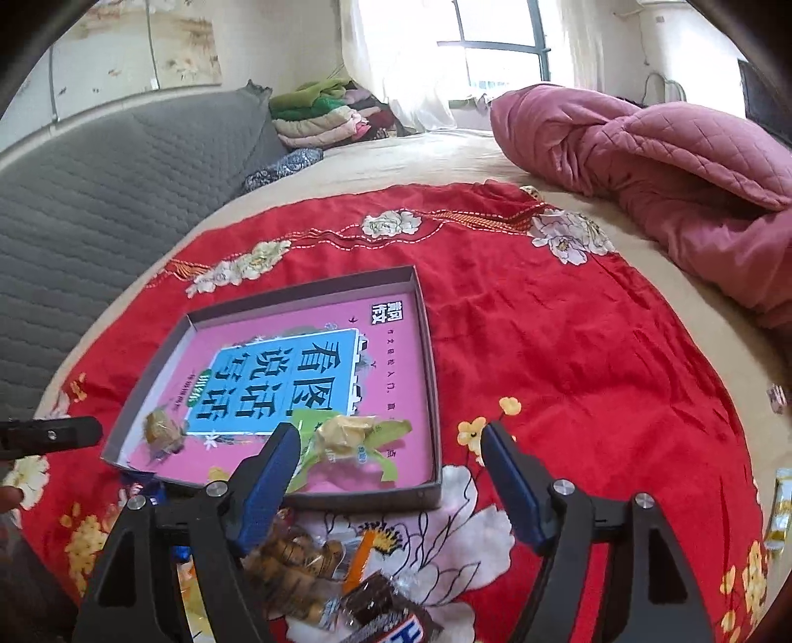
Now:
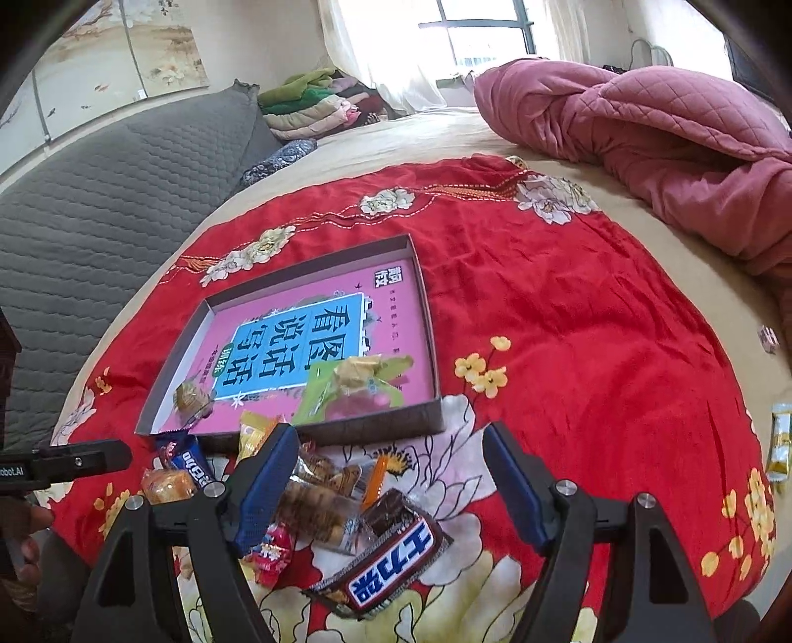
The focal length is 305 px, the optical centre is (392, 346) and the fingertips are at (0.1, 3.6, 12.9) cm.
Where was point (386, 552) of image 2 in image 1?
out of view
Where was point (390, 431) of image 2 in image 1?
[379, 505]
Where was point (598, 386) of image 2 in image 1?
[615, 463]
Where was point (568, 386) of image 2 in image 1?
[584, 463]
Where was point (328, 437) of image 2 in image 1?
[309, 504]
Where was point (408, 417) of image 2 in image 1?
[401, 494]
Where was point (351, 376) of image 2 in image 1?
[337, 441]
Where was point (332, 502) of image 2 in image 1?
[311, 586]
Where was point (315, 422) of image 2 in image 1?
[294, 490]
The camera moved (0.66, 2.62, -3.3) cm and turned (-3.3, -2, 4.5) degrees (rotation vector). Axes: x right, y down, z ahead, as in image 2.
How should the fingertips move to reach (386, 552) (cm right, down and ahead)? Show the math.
Same point in image 1: out of view, so can't triangulate
Depth: about 12.3 cm
Right of the camera: about -0.3 cm
Down from the camera: about 10.0 cm
From the fingertips = (right, down, depth) - fingertips = (-0.3, 10.0, 12.3) - (0.1, 3.6, 12.9) = (-0.4, 6.4, -0.6) cm
If I closed now, would that point be between the fingertips? no
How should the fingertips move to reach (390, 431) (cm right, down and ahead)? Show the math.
Same point in image 1: (379, 505)
Lens distortion: too large to triangulate
Depth: about 19.1 cm
Right of the camera: about -0.2 cm
Down from the camera: about 5.5 cm
From the fingertips = (right, down, depth) - fingertips = (-0.2, 5.5, 19.1) - (0.1, 3.6, 12.9) = (-0.3, 1.9, 6.2) cm
If I closed now, would that point be between the fingertips? no
